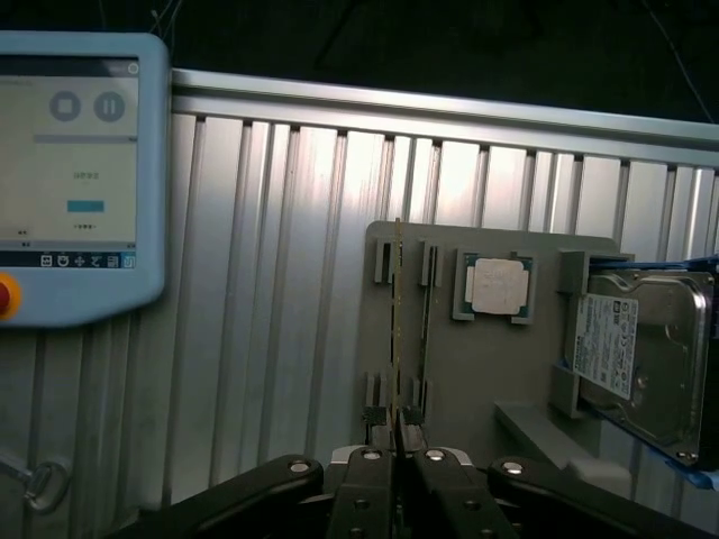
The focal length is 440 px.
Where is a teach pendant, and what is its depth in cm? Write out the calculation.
Pixel: (66, 168)
Edges: (85, 33), (85, 322)
Apparent size = 322 − 33 = 289 px
Actual size ≈ 22.1 cm
Depth = focal length × actual size / apparent size = 440 × 22.1 / 289 = 33.6 cm
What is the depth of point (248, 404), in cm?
37.0
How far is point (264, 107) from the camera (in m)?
0.37
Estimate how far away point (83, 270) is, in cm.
33.5
